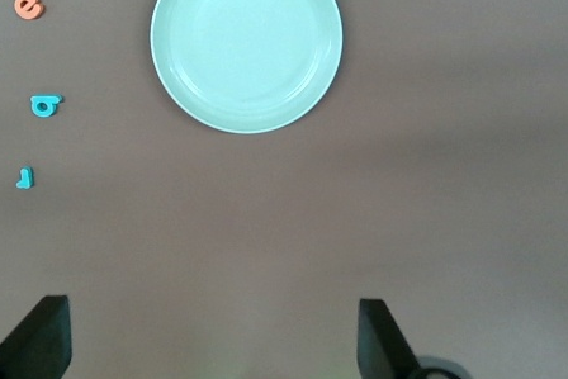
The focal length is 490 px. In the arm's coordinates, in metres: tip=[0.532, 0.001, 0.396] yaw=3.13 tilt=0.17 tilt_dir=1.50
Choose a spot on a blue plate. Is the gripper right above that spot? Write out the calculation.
Blue plate: pixel (246, 22)
Spot straight below the gripper: (241, 84)
Gap right in the picture ~ 0.007 m
Gap up in the picture ~ 0.068 m
Picture right, in the arm's axes = (cos(yaw), sin(yaw)) = (cos(3.13), sin(3.13)) = (-1.000, 0.012)
Picture up, in the arm's axes = (-sin(yaw), cos(yaw)) = (-0.012, -1.000)
Move = gap right * picture right + gap up * picture up = 0.007 * (-1.000, 0.012) + 0.068 * (-0.012, -1.000) = (-0.008, -0.068) m
Goal = tip + move = (0.532, 0.001) + (-0.008, -0.068) = (0.524, -0.067) m
Distance to move = sqrt((-0.008)**2 + (-0.068)**2) = 0.068 m
Lined up (within 0.02 m)? 0.068 >= 0.02, so no
